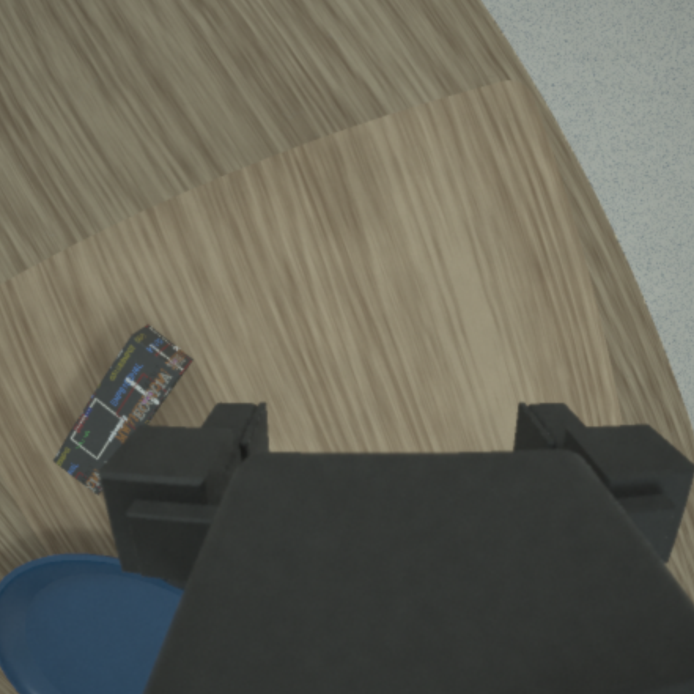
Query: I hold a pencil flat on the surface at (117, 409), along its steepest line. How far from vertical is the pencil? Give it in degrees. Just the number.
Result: 90
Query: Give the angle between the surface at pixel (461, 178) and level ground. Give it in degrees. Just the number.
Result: 0
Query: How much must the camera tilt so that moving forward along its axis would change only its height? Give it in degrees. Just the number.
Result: 13
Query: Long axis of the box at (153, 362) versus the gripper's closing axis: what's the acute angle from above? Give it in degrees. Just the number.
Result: 51
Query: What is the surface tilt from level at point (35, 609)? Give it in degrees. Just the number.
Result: 2
